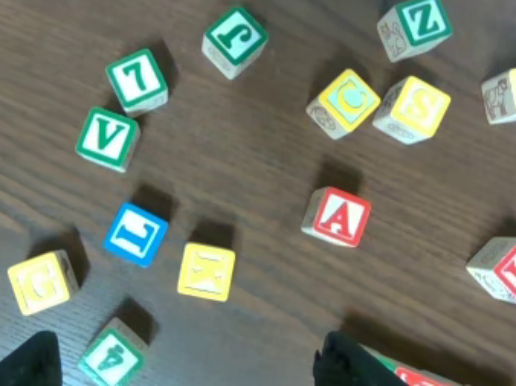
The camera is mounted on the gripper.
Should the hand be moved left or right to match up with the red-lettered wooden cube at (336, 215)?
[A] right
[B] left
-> A
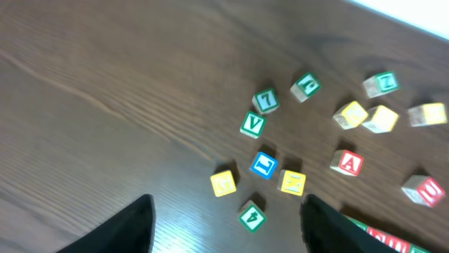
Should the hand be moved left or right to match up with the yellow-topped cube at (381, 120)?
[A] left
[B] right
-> B
